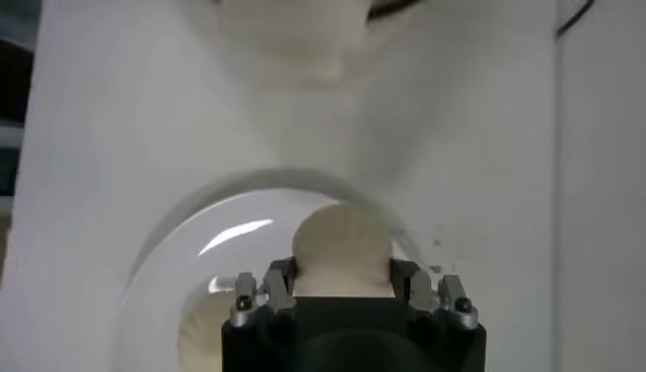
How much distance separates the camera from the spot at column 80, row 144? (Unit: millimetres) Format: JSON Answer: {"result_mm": 366}
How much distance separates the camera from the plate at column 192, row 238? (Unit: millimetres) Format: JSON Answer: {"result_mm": 360}
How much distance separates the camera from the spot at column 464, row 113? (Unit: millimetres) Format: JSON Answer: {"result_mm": 431}
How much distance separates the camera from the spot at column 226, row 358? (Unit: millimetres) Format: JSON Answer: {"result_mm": 129}
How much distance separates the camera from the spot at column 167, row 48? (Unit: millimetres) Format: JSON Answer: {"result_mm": 387}
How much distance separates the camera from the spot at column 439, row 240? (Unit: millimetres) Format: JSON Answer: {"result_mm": 414}
